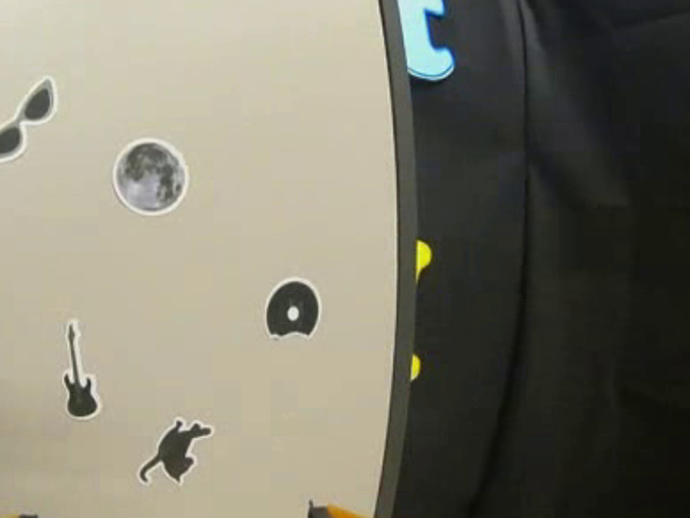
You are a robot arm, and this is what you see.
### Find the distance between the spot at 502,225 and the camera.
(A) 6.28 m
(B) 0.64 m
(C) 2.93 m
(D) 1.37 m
D

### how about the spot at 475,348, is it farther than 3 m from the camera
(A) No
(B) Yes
A

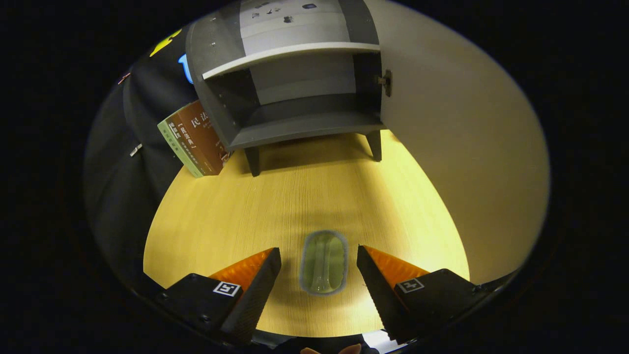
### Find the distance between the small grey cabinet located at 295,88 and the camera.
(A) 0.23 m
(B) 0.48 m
B

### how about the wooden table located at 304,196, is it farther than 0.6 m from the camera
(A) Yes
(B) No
B

